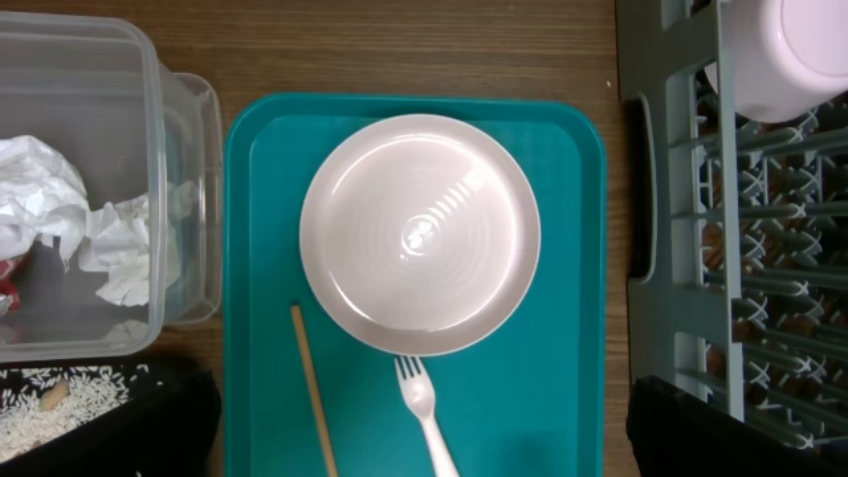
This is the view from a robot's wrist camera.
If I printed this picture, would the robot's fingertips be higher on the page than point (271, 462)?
Yep.
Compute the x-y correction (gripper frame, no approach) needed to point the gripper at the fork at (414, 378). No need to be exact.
Go 1 cm left and 18 cm down.
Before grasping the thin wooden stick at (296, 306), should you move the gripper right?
nope
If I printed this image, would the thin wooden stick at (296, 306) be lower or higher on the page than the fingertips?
The thin wooden stick at (296, 306) is higher in the image.
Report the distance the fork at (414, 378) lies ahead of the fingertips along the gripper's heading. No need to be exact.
Something like 19 cm.
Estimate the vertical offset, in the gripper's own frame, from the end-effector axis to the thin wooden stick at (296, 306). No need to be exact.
You'd move 12 cm down.
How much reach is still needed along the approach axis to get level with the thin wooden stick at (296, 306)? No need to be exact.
21 cm more.
